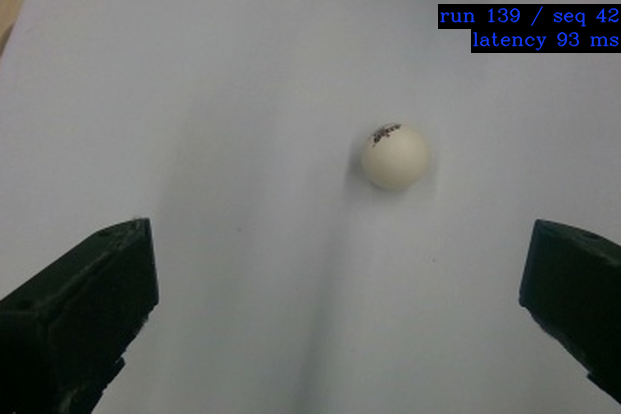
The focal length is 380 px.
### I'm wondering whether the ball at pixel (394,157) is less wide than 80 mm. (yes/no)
yes

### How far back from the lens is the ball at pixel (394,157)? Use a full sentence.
The scene depth at the ball at pixel (394,157) is 212 mm.

